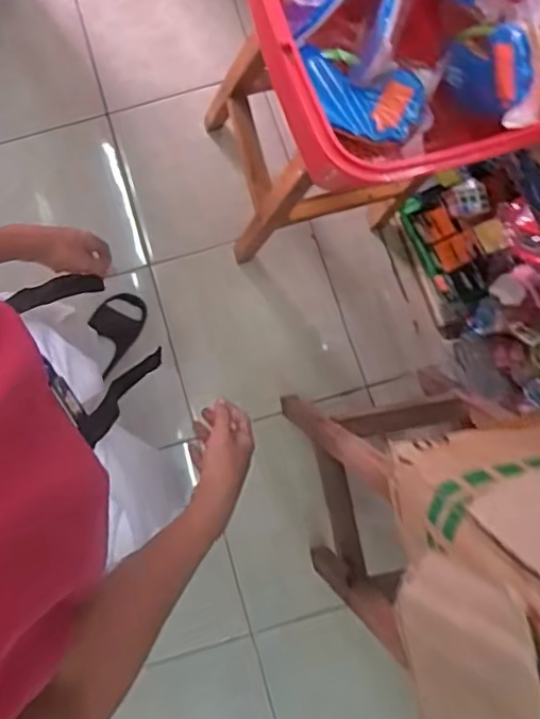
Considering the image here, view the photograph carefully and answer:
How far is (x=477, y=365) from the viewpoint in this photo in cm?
138.7

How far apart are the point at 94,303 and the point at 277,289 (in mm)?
443

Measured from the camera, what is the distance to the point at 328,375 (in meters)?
1.477

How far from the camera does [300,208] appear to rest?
1.116 m

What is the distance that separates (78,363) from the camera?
0.599 m

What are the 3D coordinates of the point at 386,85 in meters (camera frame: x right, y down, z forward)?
(0.148, -0.353, 0.732)

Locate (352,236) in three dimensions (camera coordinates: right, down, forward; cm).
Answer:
(18.4, -30.8, 143.1)

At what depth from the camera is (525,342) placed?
4.167 ft

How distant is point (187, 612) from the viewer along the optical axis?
4.724 ft

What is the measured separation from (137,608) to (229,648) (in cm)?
101.3

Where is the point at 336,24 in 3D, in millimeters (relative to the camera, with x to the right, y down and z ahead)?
(93, -456, 750)

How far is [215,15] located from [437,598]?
4.237 ft

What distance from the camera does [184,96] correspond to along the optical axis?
1340mm

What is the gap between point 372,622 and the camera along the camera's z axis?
1.140 metres

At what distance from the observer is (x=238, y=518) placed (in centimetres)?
144.4
